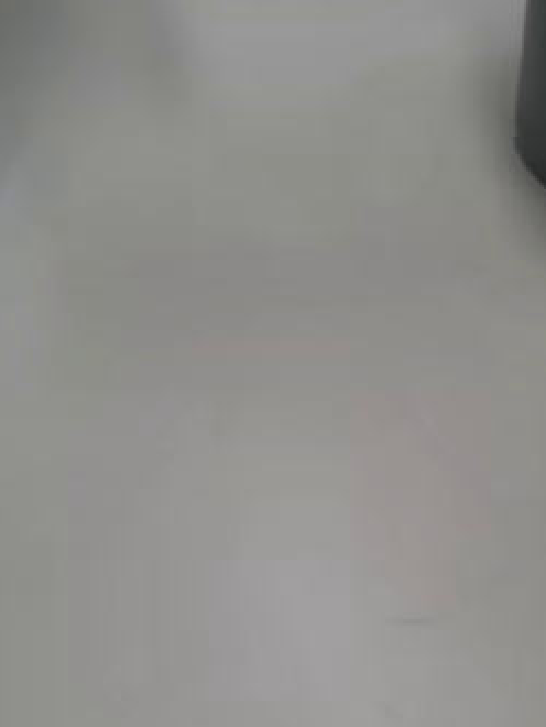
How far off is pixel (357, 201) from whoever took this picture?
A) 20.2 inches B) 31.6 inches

A

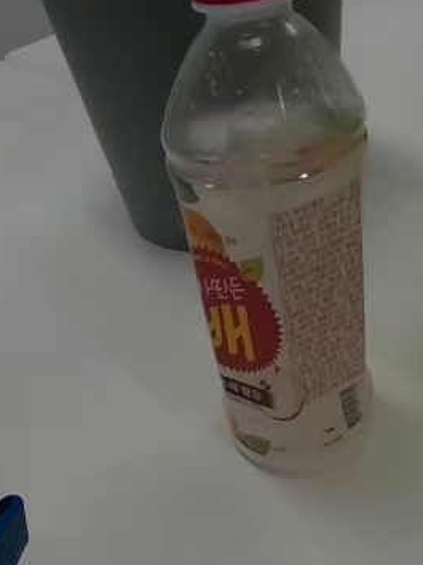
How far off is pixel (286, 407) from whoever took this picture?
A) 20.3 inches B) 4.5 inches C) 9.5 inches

C

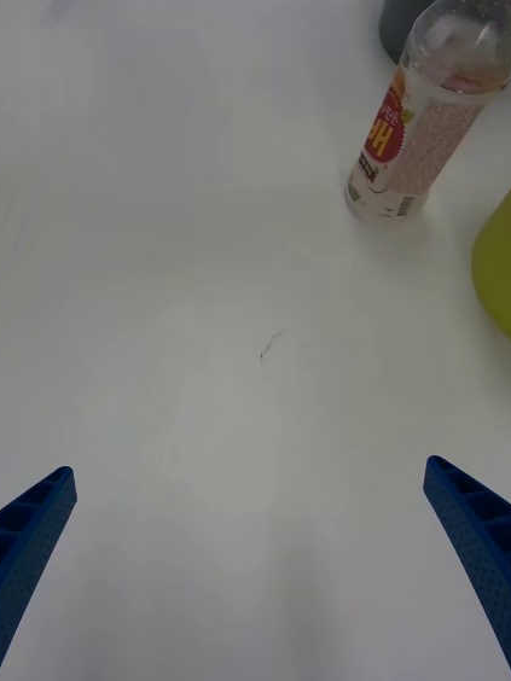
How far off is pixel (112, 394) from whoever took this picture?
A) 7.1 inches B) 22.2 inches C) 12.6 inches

C

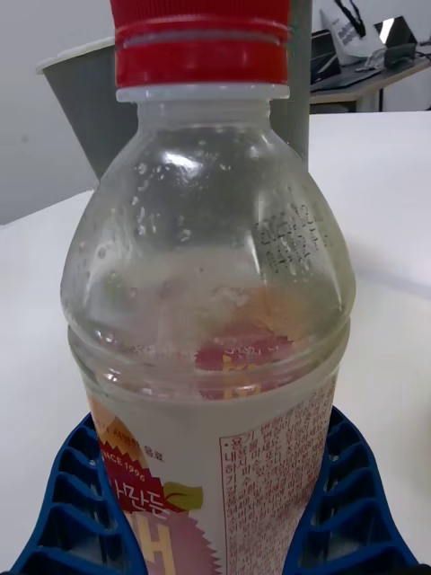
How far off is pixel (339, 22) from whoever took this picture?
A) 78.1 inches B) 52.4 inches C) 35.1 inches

A

